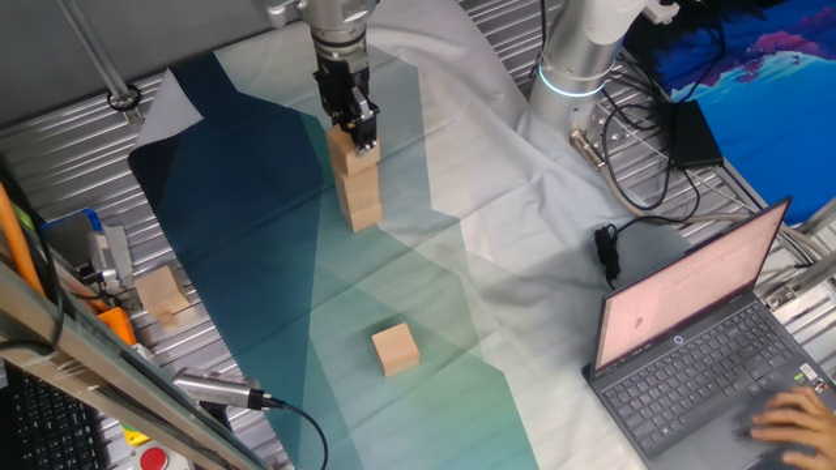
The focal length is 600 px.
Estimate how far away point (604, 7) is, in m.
0.893
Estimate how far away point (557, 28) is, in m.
1.000
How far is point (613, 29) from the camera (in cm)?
94.8
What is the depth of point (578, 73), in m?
1.032
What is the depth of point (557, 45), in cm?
101.2
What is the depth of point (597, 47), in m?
0.980
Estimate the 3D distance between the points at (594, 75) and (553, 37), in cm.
9.9
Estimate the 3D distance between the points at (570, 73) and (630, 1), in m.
0.162
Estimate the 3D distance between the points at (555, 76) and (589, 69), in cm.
6.1
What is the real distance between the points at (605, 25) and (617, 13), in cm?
2.5
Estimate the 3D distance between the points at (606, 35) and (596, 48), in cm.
2.9
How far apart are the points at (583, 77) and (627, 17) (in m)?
0.130
